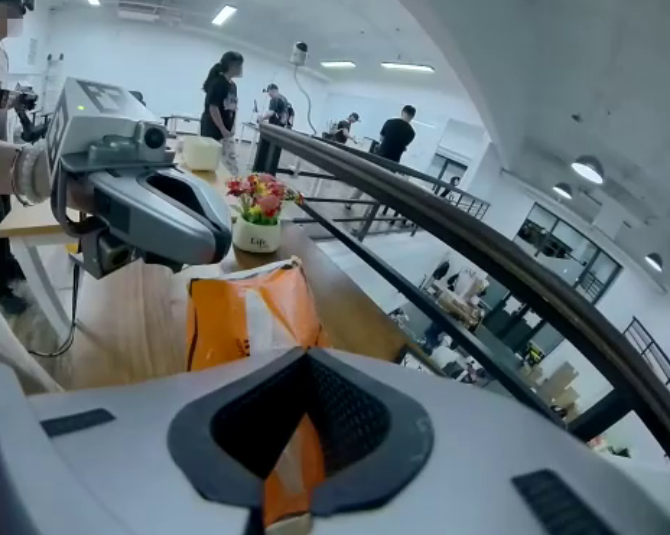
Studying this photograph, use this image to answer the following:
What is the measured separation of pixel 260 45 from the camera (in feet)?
9.42

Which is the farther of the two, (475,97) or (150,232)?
(475,97)

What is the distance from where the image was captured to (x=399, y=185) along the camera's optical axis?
1.452ft

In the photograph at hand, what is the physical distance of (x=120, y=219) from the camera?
0.283 feet

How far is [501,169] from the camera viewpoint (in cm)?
368.3

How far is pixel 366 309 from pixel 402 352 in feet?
0.37

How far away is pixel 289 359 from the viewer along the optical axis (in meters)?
0.10

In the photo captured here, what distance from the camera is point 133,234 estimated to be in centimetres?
9.0

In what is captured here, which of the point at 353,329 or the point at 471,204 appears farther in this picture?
the point at 471,204

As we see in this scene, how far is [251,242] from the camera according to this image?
44.3 cm

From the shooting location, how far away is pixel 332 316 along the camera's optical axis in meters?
0.41

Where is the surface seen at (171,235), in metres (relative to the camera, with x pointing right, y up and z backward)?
(-0.082, 0.015, -0.092)

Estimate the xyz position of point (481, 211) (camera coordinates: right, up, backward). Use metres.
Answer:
(3.050, 1.098, -4.044)

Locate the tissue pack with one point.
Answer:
(246,313)

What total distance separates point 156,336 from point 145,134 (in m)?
0.26

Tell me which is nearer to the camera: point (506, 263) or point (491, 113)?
point (506, 263)

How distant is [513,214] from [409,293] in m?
4.97

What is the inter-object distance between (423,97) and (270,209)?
4499 mm
